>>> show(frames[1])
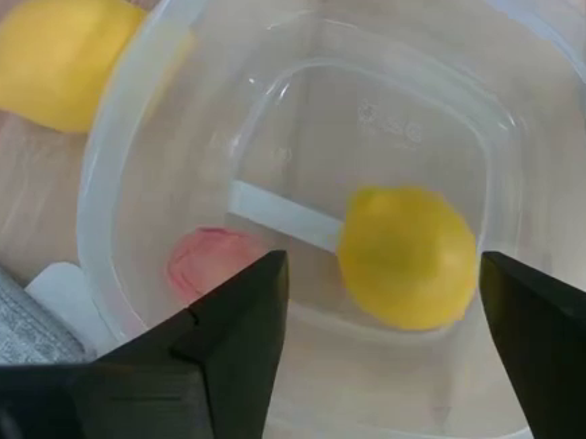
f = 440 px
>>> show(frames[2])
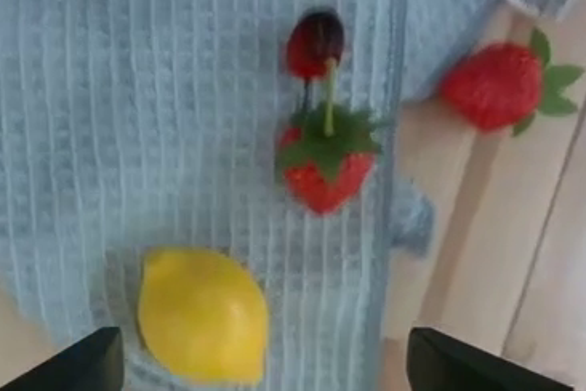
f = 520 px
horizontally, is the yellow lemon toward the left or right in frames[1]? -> Right
